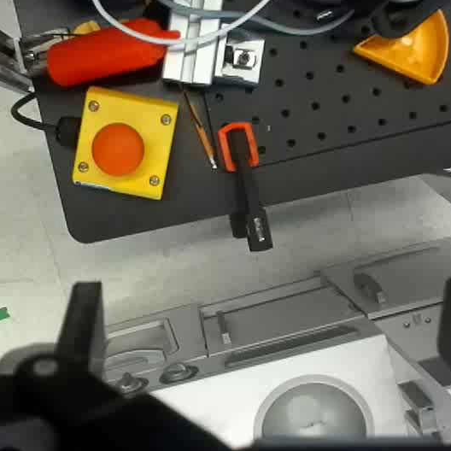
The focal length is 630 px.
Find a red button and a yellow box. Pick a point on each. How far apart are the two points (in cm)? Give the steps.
Red button: at (118, 150), depth ~ 46.4 cm
Yellow box: at (155, 142), depth ~ 49.0 cm
Gap across the image ~ 2.9 cm
Depth gap = 49.0 - 46.4 = 2.6 cm
Total distance = sqrt(gap across the image**2 + depth gap**2) = sqrt(2.9**2 + 2.6**2) = 3.9 cm
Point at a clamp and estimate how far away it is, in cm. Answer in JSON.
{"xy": [248, 178], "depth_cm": 51.7}
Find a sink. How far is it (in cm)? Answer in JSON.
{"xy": [321, 409], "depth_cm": 86.9}
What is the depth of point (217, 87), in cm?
52.4
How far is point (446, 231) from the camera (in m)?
1.315
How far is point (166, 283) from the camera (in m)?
1.353
